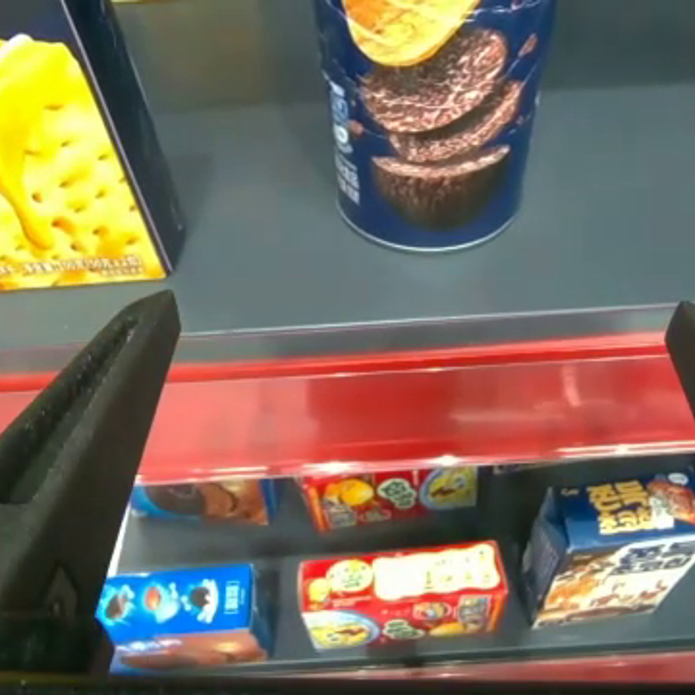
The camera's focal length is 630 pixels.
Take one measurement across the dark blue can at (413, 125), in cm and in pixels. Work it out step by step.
Actual size ≈ 5.9 cm
Opposite edges: (333, 125), (531, 125)
Size in the image = 531 − 333 = 198 px
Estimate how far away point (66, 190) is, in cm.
18.2
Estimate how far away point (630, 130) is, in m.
0.247
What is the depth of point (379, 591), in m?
0.448
